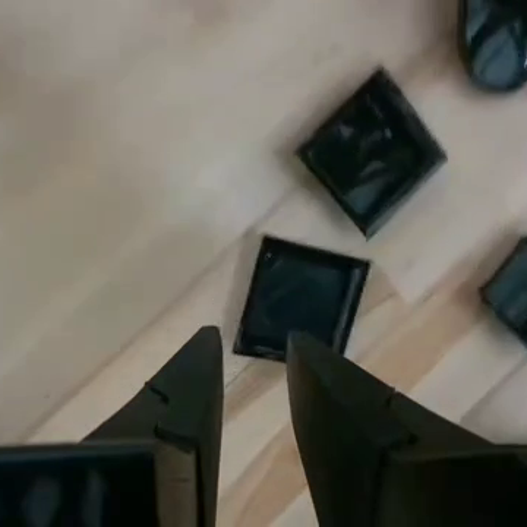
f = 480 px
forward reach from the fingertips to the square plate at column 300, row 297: 13.2 centimeters
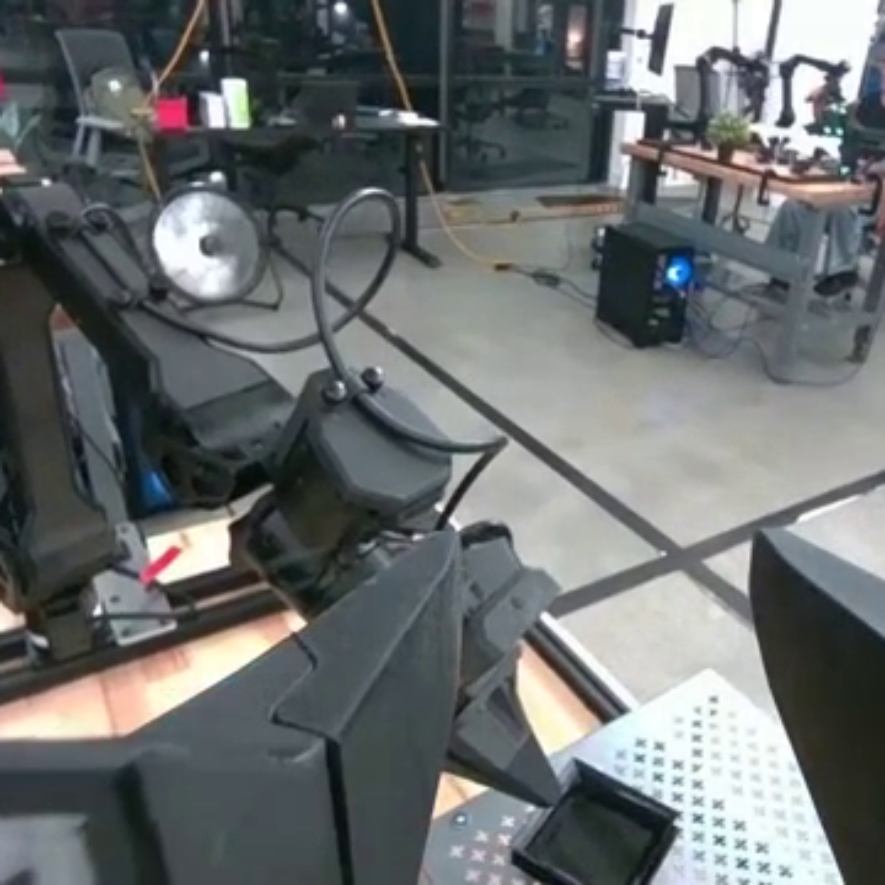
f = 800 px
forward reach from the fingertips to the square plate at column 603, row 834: 21.2 centimeters
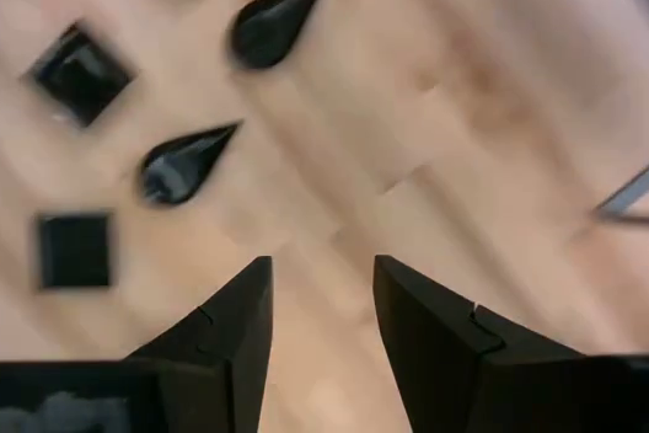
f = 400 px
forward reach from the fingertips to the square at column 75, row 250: 19.2 centimeters
